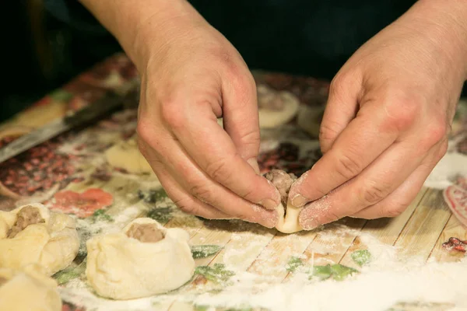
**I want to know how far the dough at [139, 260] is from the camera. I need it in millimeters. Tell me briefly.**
The camera is 514 mm from the dough at [139, 260].

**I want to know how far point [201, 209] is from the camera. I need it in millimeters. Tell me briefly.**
The camera is 558 mm from point [201, 209].

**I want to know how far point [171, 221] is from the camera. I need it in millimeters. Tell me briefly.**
The camera is 590 mm from point [171, 221].

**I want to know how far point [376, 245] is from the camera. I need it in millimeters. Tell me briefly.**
The camera is 562 mm from point [376, 245].

